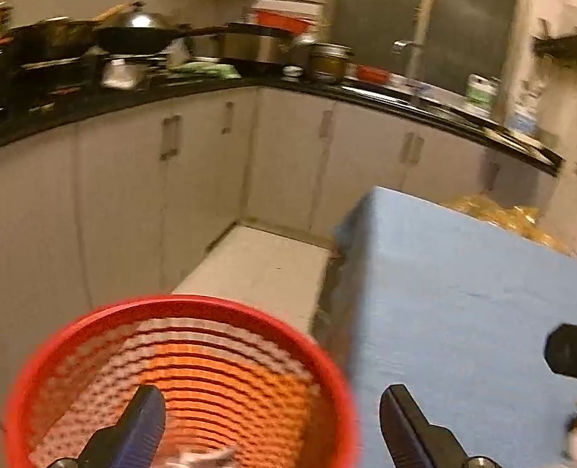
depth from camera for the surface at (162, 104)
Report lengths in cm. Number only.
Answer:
95.7
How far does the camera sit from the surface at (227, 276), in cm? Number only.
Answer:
154.8
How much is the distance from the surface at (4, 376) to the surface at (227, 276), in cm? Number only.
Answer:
102.8
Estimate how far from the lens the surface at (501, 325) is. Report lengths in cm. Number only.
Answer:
33.0
